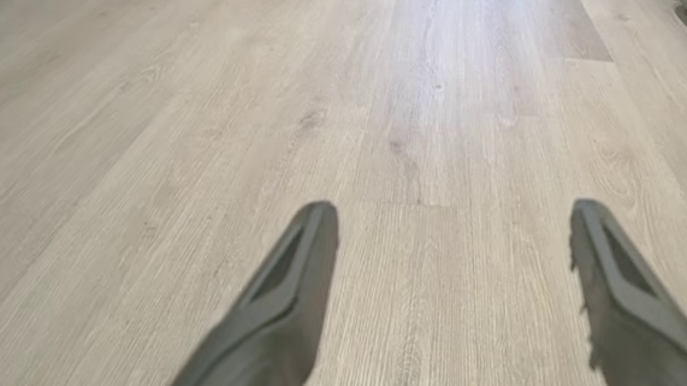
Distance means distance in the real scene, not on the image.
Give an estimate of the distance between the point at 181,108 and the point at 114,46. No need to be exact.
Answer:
approx. 331 mm
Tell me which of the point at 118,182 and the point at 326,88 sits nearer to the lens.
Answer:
the point at 118,182
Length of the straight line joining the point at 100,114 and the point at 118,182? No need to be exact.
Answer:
approx. 218 mm
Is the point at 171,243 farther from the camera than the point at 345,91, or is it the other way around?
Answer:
the point at 345,91
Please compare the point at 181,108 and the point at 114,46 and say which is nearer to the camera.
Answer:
the point at 181,108
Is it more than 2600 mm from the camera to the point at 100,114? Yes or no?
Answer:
no
